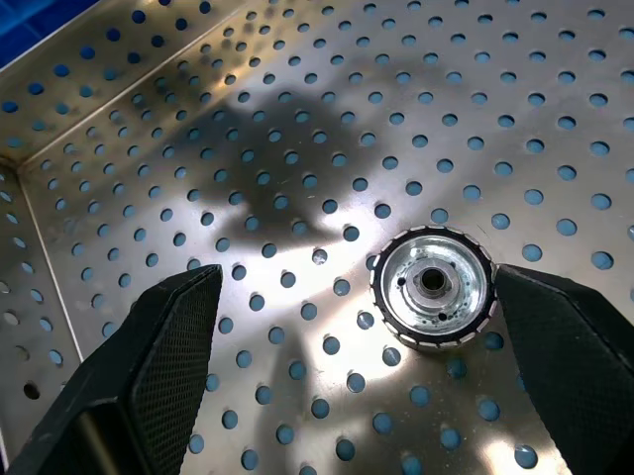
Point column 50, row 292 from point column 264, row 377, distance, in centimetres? 10.5 cm
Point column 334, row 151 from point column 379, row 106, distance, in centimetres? 2.9 cm
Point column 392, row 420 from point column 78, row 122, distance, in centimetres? 21.1 cm
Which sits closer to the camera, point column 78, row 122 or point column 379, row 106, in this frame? point column 379, row 106
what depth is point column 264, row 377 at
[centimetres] 14.4 cm
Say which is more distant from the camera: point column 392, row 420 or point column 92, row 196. point column 92, row 196
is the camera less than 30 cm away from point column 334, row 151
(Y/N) Y
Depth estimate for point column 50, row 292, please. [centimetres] 17.1 cm
